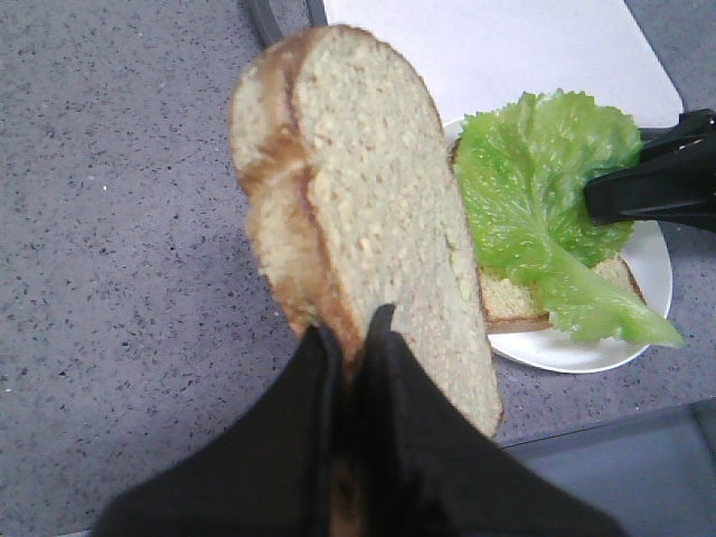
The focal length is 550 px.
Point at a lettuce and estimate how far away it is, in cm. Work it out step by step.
Pixel: (528, 156)
Opposite edges: (535, 96), (586, 340)
Size in pixels = √((586 - 535)² + (340 - 96)²) = 249 px
Real size ≈ 14.7 cm
Distance = focal length × real size / size in pixels = 550 × 14.7 / 249 = 32.5 cm
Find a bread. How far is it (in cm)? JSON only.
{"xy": [356, 224], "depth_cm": 12.5}
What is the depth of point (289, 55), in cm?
12.0
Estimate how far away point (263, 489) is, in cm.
6.1
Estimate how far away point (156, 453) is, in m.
0.248
